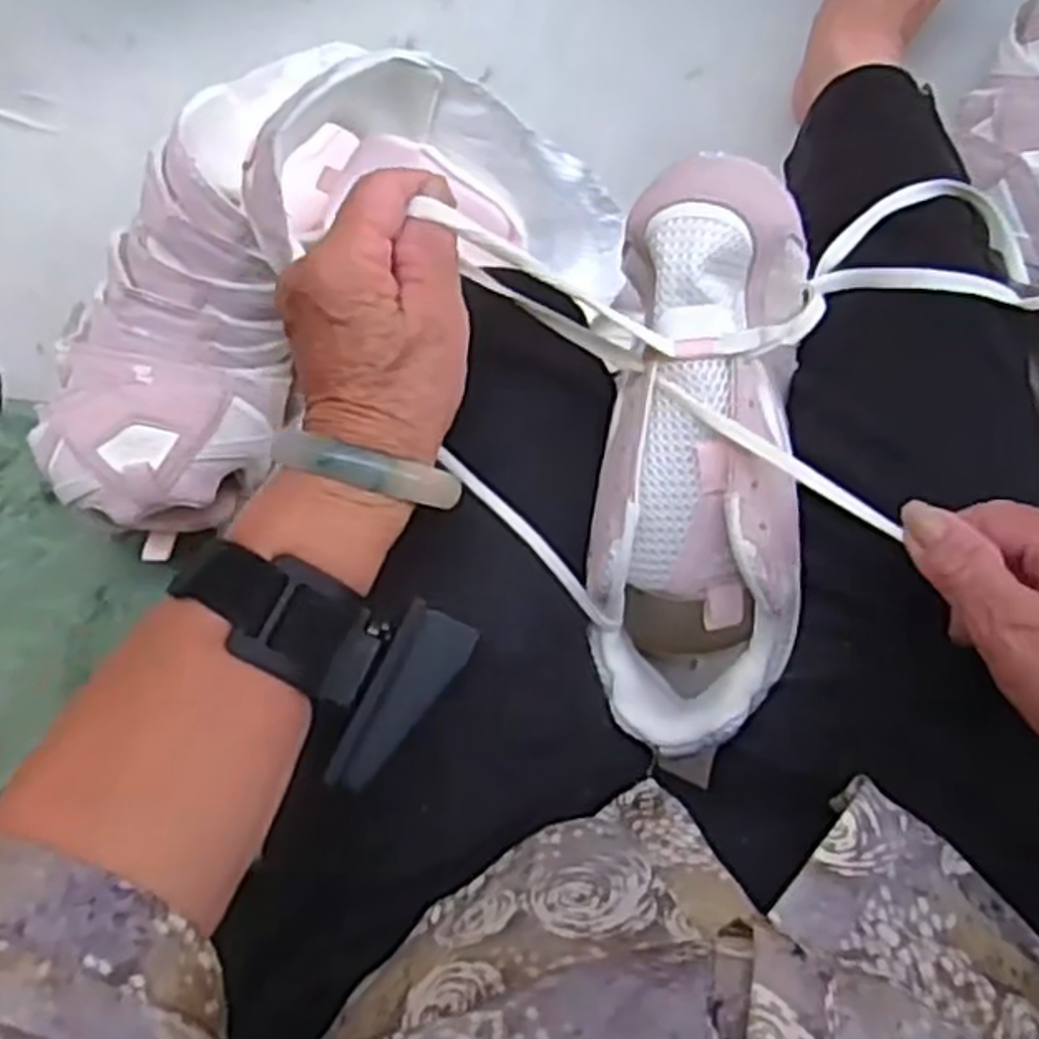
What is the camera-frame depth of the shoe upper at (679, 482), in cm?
42.5
